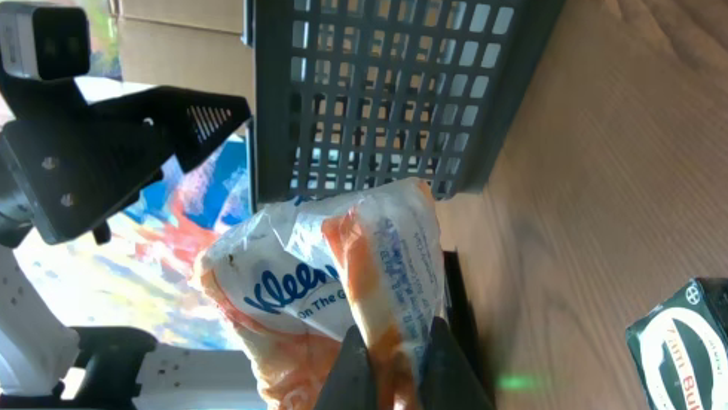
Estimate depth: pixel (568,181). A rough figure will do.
39 cm.
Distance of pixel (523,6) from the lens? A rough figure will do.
43 cm.
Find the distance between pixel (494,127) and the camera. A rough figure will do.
53 cm.
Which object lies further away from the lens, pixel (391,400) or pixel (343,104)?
Pixel (343,104).
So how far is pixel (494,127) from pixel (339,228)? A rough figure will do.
48 cm.
